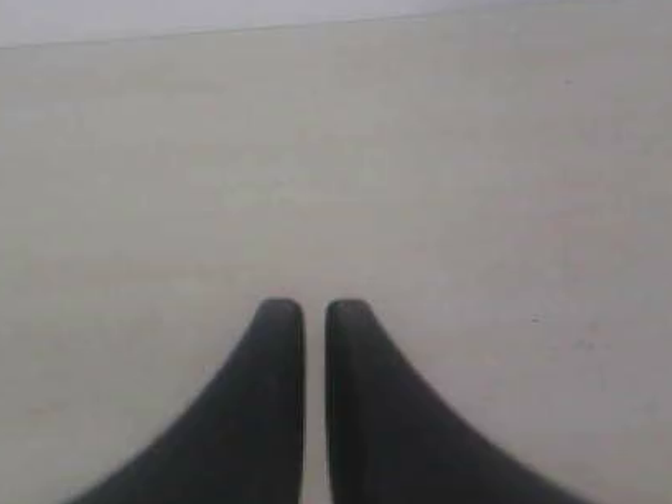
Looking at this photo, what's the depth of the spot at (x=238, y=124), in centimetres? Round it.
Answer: approximately 50 centimetres
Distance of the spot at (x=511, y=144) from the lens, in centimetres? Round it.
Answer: approximately 48 centimetres
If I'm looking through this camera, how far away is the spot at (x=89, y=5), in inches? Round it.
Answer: approximately 23 inches
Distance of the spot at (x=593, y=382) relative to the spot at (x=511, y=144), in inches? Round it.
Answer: approximately 7 inches
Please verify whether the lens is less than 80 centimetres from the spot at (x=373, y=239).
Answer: yes
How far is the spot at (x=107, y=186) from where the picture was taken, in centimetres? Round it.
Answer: approximately 46 centimetres
